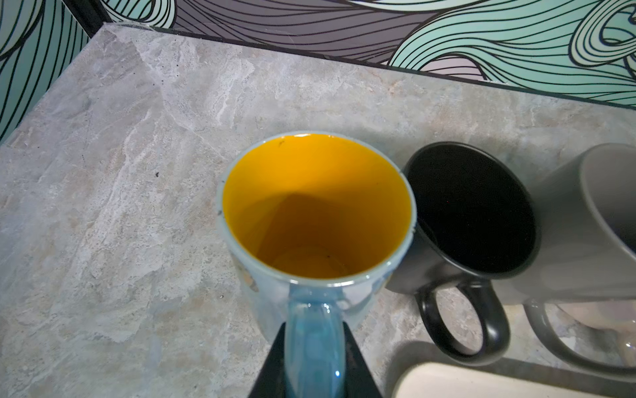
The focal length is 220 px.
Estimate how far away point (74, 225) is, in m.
0.202
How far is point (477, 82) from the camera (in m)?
0.353
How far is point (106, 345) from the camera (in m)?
0.168
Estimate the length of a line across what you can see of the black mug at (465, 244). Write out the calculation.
Actual size ≈ 13.2 cm
Endpoints: (449, 356), (479, 149)
Apparent size = √((479 - 449)² + (356 - 149)²) = 209 px
